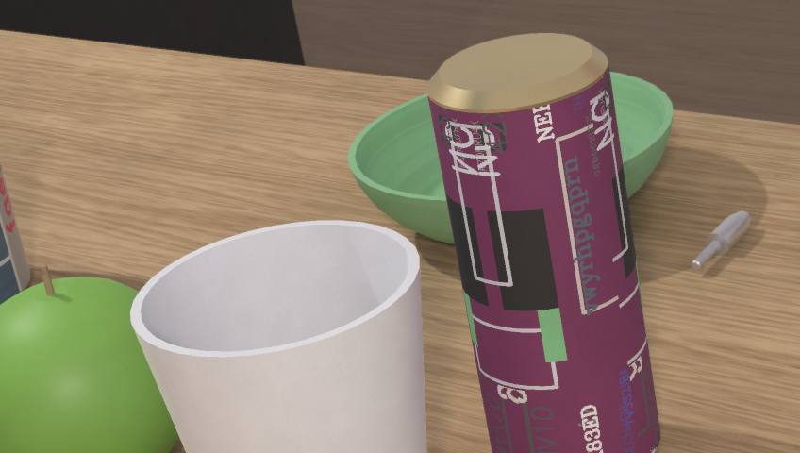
Input: What's the as-the-crow-flies distance from the can at pixel (545, 245) to the plug at pixel (723, 238) (cm)?
Output: 18.3 cm
Input: need distance pixel (77, 272) to pixel (354, 432)
I need it in cm.
Output: 31.1 cm
Input: what depth is the can at pixel (545, 245) at
I need it in cm.
Output: 57.7 cm
Input: Farther one, pixel (637, 422) or the plug at pixel (723, 238)?
Output: the plug at pixel (723, 238)
Input: camera distance: pixel (42, 20) less than pixel (520, 345)? Answer yes or no.
Output: no
Input: Work out how far pixel (255, 12) is from pixel (637, 422). I need it in cm.
Output: 190.8 cm
Input: Is it more than 100 cm from the camera to pixel (246, 282)? Answer yes or no.
Output: no
Input: I'd like the distance from the camera to pixel (77, 272). I need it in cm.
Output: 83.7 cm
